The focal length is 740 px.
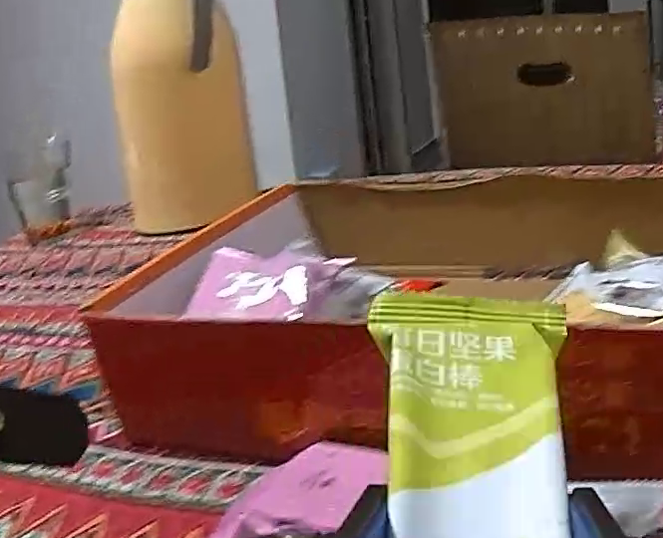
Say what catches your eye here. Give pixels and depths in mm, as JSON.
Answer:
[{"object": "red cardboard box", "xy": [319, 378], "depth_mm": 285}]

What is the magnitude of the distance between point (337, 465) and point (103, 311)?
0.140m

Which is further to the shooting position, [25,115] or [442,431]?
[25,115]

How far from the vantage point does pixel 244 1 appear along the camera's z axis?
287.7 centimetres

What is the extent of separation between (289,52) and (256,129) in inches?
13.57

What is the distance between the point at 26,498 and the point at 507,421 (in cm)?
26.1

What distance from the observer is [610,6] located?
4.396m

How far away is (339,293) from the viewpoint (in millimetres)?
353

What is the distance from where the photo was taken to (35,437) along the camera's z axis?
0.151m

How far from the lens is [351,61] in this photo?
143.74 inches

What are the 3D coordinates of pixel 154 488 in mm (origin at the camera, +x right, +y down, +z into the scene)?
(-81, 94, 313)

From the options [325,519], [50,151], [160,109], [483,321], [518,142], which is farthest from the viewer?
[518,142]

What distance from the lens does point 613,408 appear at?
242 mm

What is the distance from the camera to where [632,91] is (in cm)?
120.4

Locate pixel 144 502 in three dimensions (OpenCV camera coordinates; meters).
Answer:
(-0.084, 0.097, 0.302)

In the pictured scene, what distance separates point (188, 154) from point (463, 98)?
2.180 ft

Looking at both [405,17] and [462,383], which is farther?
[405,17]

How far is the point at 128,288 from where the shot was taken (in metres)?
0.359
